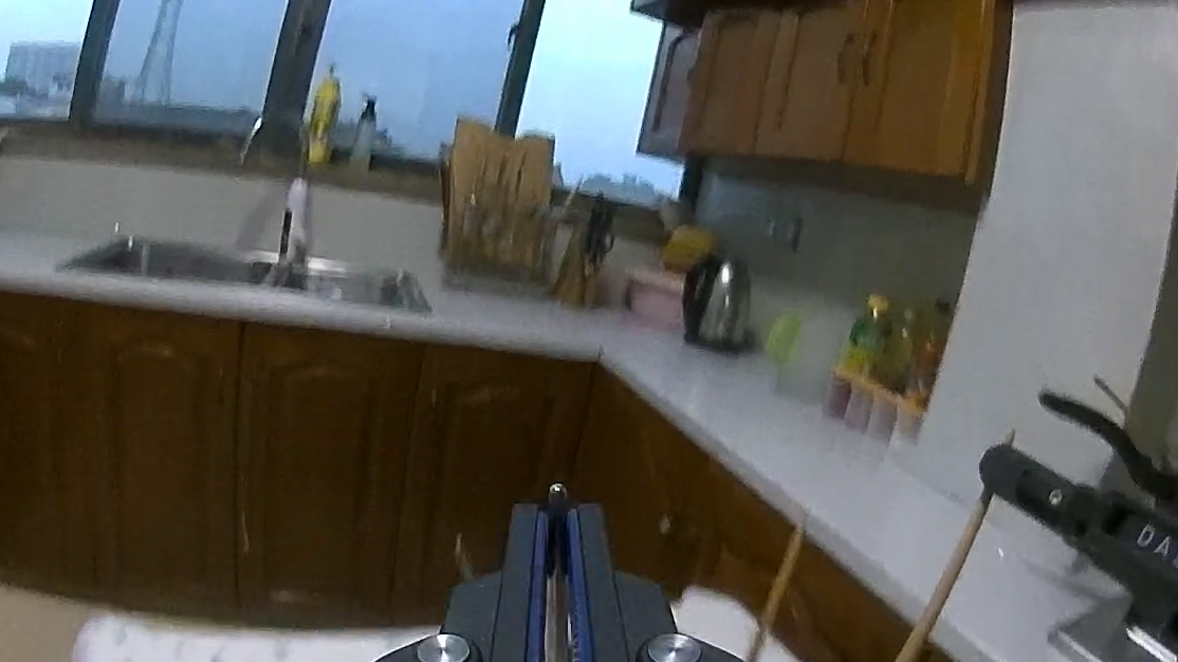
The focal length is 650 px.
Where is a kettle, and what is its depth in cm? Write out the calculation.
Location: (719, 290)
Edges: (683, 302), (749, 302)
Size in the image = 749 - 683 = 66 px
True size: about 15.9 cm
Distance from the camera = focal length * true size / size in the image = 650 * 15.9 / 66 = 156.6 cm
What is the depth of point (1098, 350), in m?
0.65
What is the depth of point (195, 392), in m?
1.09
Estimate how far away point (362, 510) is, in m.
1.26
